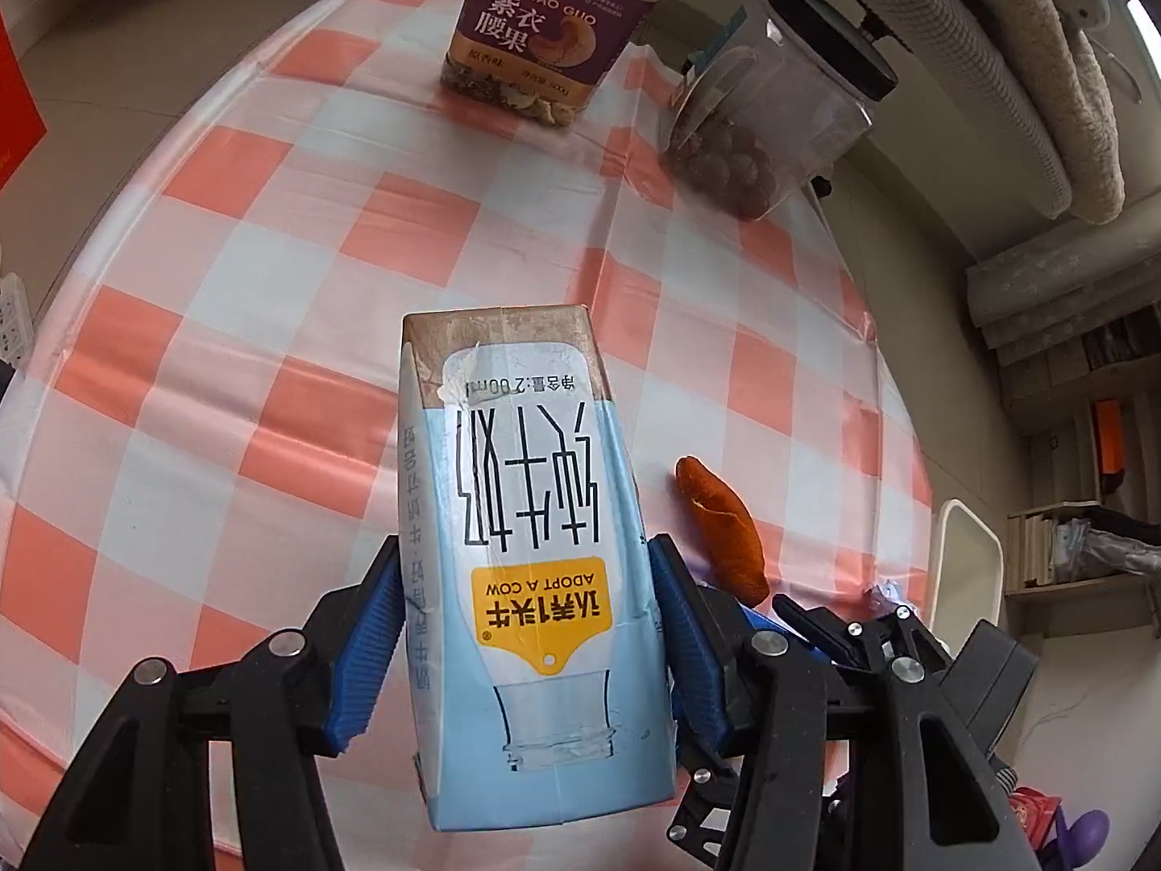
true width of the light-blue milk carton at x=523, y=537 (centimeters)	5.0
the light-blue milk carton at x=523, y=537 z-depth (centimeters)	9.8
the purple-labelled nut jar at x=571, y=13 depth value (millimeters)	189
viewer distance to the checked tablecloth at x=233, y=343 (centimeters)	18.8
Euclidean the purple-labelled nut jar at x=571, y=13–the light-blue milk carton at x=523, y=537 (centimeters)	25.1
